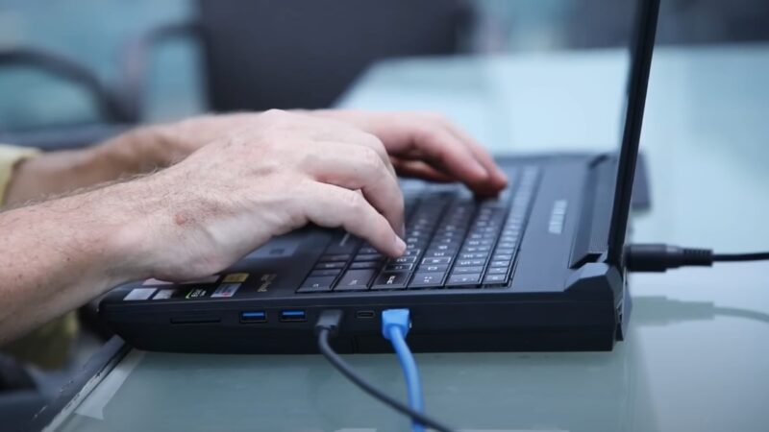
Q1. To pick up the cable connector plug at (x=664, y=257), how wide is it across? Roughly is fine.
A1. 14mm.

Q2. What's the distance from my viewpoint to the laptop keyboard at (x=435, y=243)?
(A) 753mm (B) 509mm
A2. (A) 753mm

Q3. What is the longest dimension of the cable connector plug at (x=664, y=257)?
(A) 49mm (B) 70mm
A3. (A) 49mm

